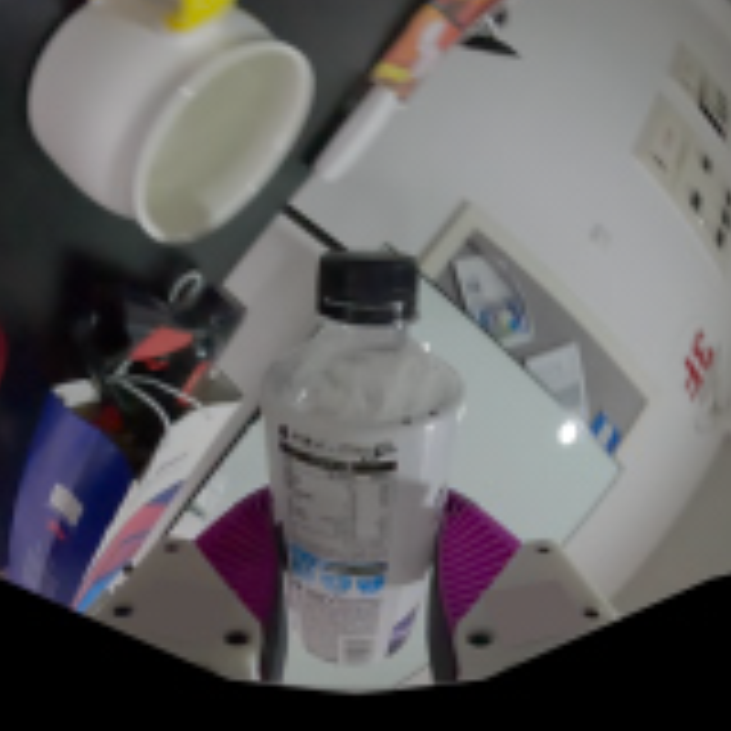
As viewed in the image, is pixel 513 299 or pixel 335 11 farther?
pixel 513 299

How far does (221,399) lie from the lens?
18.67 inches

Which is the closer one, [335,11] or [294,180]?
[335,11]

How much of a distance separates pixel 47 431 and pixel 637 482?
1807 millimetres

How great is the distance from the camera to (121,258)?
0.763 feet

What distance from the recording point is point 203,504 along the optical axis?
79.5 cm

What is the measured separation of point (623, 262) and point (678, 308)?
35.7 centimetres

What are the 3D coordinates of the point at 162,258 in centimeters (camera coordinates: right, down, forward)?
(-16.5, -8.4, 28.6)

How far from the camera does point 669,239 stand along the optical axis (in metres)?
1.191

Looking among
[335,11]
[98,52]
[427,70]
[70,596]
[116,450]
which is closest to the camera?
[98,52]

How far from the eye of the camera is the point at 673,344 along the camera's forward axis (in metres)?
1.245

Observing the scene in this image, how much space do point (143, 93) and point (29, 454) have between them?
344mm

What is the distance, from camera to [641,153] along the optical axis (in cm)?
114.4

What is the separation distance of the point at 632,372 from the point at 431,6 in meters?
1.381

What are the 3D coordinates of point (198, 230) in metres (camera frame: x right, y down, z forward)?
(-0.063, -0.050, 0.136)

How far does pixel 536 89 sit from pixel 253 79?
1.524 metres

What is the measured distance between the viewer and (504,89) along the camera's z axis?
1122 mm

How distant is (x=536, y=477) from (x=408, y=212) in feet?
2.801

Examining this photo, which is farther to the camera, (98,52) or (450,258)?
(450,258)

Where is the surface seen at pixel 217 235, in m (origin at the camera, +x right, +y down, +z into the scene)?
(-0.142, -0.123, 0.349)

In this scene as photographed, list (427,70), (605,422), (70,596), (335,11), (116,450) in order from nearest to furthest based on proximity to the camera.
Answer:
1. (335,11)
2. (116,450)
3. (70,596)
4. (427,70)
5. (605,422)

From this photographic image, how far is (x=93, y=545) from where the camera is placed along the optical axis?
278mm

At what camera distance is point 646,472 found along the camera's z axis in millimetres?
1313
